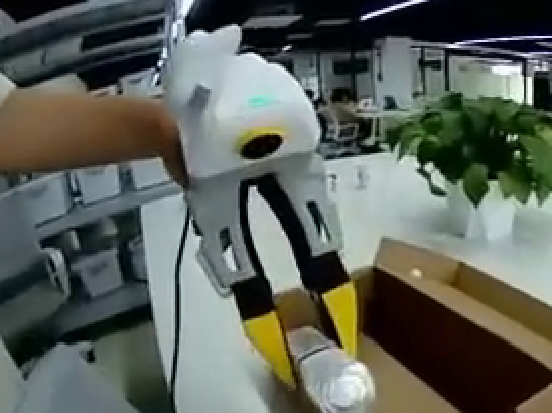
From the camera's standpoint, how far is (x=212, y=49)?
0.715ft

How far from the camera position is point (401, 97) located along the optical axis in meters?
6.47

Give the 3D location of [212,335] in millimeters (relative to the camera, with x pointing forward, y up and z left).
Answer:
(590, -178, 96)

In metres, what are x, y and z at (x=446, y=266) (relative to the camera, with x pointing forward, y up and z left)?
(0.559, -0.082, -0.239)

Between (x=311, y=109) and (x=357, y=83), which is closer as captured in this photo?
(x=311, y=109)

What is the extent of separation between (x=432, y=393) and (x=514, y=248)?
17.84 inches

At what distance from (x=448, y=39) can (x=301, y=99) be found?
23.060 feet

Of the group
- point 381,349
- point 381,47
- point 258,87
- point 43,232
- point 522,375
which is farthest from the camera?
point 381,47

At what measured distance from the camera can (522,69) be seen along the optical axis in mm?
5514

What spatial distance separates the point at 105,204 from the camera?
226.4 cm

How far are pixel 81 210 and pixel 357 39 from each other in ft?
18.70

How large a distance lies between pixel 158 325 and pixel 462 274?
0.48 metres

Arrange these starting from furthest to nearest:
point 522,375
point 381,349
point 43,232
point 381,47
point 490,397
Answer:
point 381,47 > point 43,232 > point 381,349 > point 490,397 > point 522,375

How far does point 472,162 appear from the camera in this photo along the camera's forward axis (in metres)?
0.70

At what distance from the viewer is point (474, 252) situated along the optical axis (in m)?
0.71

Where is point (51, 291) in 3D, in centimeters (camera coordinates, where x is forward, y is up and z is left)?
(186.0, -32.5, 113.0)

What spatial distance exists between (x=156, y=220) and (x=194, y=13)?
5.16 meters

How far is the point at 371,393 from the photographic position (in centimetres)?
17.9

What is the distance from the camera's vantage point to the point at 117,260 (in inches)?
101.42

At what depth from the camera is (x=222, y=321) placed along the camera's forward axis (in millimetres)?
623

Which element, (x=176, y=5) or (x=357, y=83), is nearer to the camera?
(x=176, y=5)

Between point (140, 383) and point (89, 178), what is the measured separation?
1.17 metres

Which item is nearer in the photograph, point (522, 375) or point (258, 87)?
point (258, 87)
